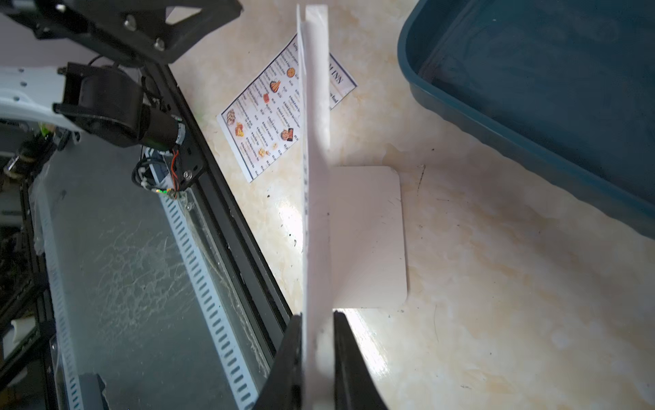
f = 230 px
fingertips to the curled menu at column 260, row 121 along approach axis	13 inches
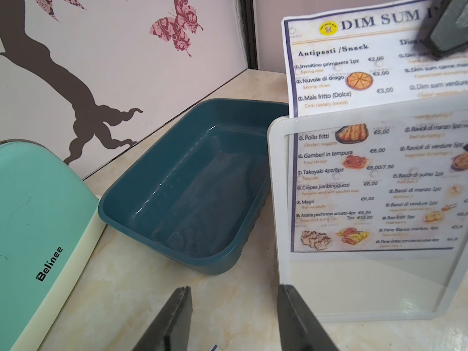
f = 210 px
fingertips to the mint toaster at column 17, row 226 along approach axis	6 inches
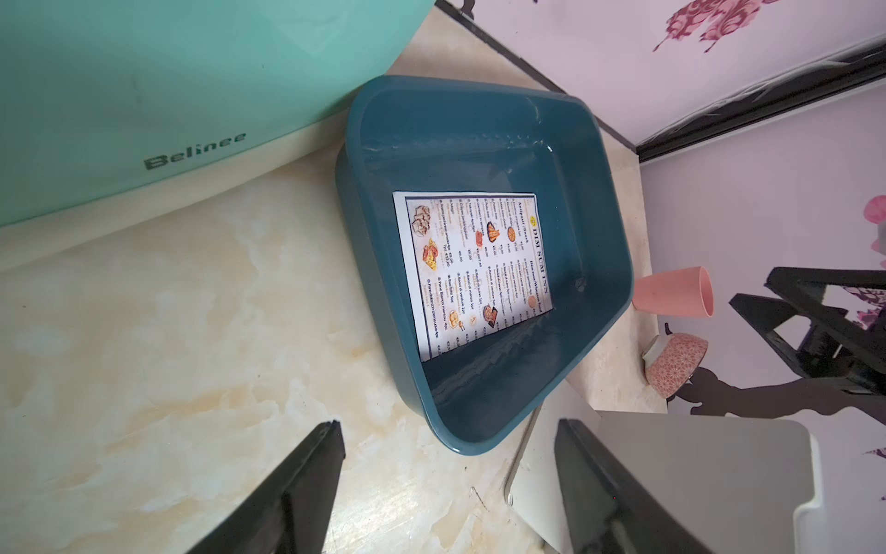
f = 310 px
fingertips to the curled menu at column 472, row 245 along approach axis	9 inches
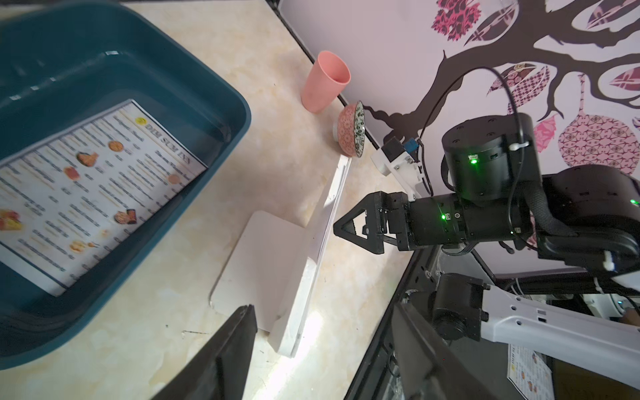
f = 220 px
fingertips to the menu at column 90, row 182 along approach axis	7 inches
